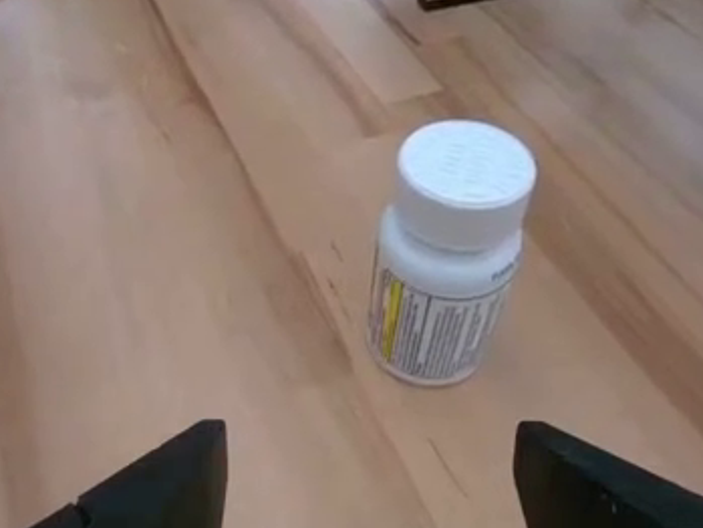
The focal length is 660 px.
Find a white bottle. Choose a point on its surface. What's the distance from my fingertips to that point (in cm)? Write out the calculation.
Where the fingertips would meet: at (383, 446), depth: about 10.9 cm
White bottle: at (452, 258), depth: about 21.2 cm
Forward = object depth - fingertip depth = 21.2 - 10.9 = 10.3 cm
Right of the fingertips: about 3.2 cm
Down from the fingertips: about -4.3 cm
Distance = sqrt(forward^2 + right^2 + down^2) = sqrt(10.3^2 + 3.2^2 + (-4.3)^2) = 11.6 cm
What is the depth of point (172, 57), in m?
0.41
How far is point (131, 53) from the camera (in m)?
0.41
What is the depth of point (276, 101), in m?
0.38
